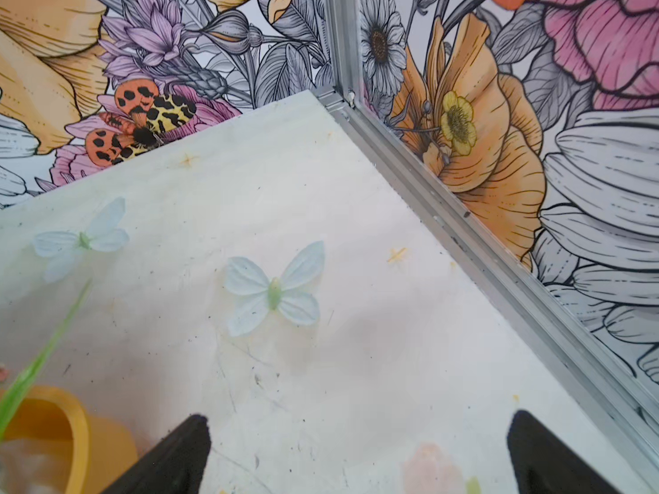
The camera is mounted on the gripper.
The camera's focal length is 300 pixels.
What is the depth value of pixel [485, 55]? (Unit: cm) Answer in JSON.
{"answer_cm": 26}
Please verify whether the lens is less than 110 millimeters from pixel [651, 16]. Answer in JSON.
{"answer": false}
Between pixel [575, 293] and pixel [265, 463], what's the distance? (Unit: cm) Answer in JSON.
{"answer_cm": 31}
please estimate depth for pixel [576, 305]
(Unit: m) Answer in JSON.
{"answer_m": 0.27}
